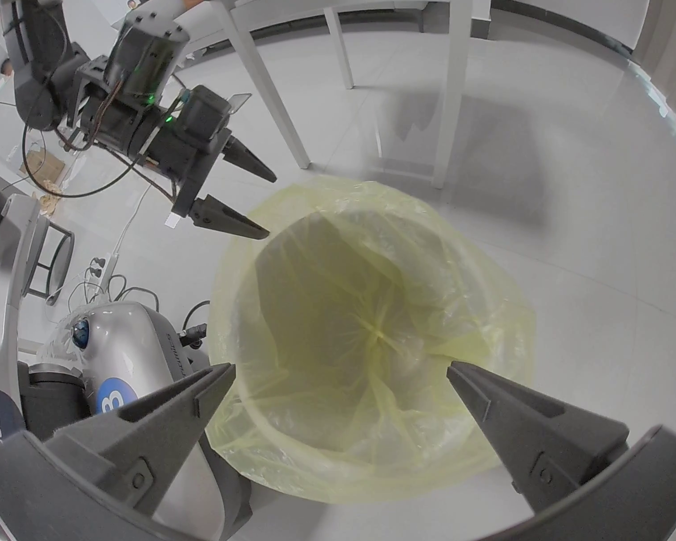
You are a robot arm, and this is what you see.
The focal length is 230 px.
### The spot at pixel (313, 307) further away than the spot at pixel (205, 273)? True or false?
False.

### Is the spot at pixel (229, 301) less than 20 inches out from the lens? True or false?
True.

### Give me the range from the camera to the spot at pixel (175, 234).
23.8 inches.

